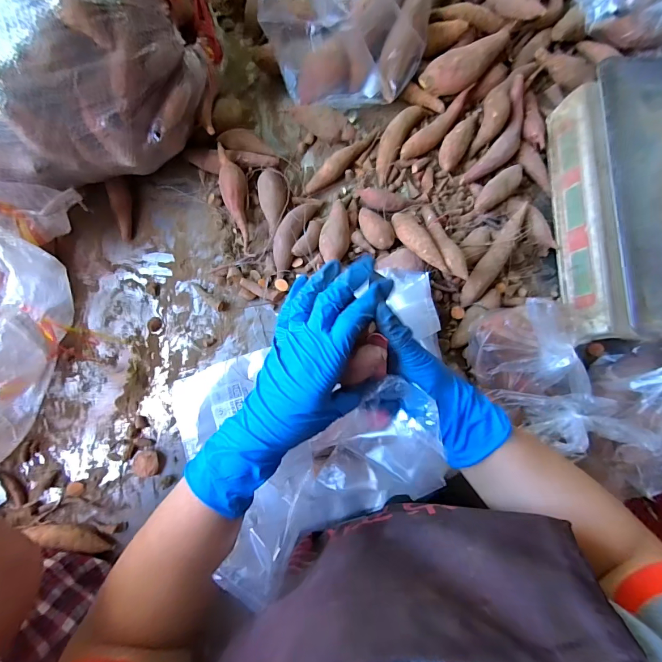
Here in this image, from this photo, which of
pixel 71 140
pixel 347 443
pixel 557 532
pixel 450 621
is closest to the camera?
pixel 450 621

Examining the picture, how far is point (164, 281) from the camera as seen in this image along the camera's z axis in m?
0.499

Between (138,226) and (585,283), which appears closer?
(585,283)

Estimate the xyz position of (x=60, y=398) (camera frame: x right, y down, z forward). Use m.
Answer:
(-0.349, 0.087, 0.473)

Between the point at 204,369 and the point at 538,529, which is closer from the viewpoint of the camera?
the point at 538,529

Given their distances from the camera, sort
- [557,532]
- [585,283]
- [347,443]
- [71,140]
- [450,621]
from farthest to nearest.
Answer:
1. [585,283]
2. [71,140]
3. [347,443]
4. [557,532]
5. [450,621]

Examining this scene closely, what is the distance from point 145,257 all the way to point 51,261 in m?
0.118

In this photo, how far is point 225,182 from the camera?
482mm

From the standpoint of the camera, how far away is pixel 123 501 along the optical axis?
0.448 m

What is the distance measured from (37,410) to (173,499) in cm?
30.7

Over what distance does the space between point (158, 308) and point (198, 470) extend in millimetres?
289

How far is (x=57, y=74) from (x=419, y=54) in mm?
431

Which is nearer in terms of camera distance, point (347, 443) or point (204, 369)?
point (347, 443)

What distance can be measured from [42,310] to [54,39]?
0.856 ft

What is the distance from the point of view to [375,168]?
0.527 m

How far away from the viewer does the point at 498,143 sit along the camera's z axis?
0.497 metres

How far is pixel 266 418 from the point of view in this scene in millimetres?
271

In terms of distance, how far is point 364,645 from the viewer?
177 mm

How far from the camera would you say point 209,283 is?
19.50 inches

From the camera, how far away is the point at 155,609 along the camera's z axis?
257 mm

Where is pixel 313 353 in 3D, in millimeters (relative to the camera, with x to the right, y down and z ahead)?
(-13, 17, 275)

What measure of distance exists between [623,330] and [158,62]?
576mm

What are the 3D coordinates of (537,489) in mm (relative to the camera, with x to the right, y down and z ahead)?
(168, 129, 299)
